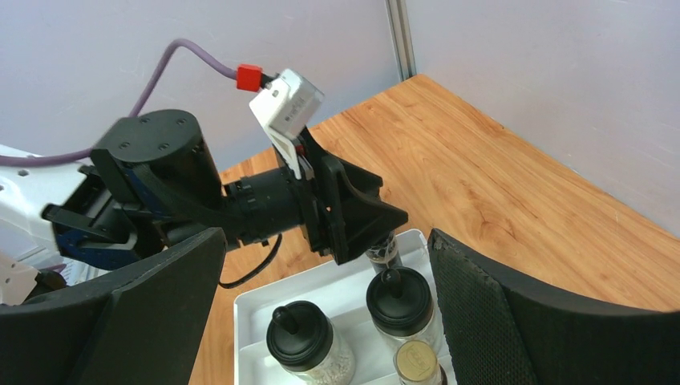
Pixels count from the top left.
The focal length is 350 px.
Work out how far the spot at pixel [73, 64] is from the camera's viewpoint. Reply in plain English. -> Its depth is about 59.6 centimetres.
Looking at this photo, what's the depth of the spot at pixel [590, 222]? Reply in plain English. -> 43.4 centimetres, roughly.
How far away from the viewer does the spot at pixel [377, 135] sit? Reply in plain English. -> Roughly 68.5 centimetres.
